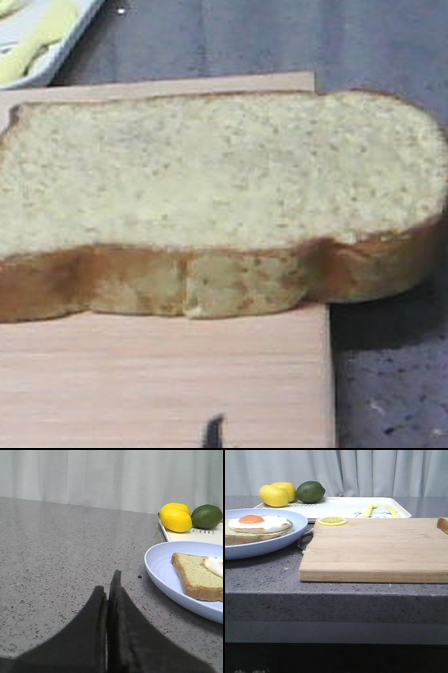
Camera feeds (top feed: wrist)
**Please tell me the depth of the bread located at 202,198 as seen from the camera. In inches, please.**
10.1 in

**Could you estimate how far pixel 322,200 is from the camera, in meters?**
0.250 m

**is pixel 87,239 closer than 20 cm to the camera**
no

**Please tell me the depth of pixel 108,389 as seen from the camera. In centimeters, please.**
21.3 cm

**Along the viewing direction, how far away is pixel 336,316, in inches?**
10.4 in

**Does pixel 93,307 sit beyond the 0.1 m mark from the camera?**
yes

